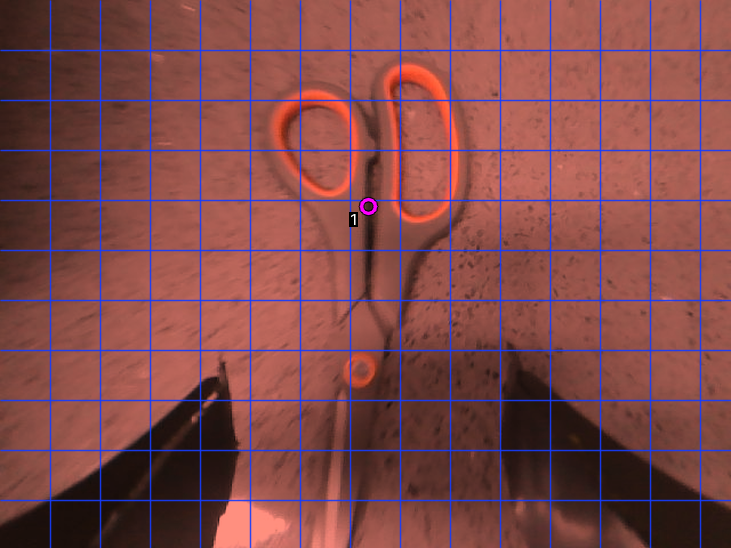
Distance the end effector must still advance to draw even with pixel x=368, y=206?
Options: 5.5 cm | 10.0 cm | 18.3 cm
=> 10.0 cm
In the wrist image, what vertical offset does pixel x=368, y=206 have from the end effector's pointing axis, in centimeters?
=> 1.8 cm up
